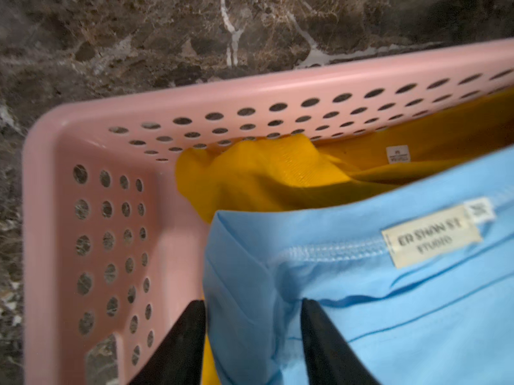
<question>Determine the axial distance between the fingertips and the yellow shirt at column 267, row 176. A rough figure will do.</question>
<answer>0.05 metres</answer>
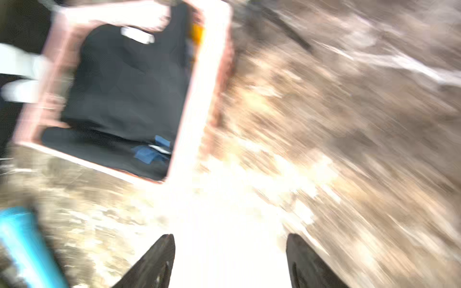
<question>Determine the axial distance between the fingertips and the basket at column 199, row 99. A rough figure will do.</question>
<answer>0.14 metres</answer>
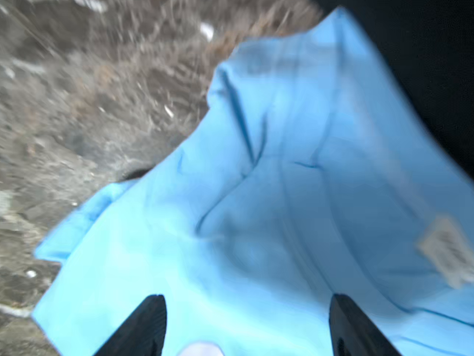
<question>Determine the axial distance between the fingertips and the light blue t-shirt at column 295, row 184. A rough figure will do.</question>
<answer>0.04 metres</answer>
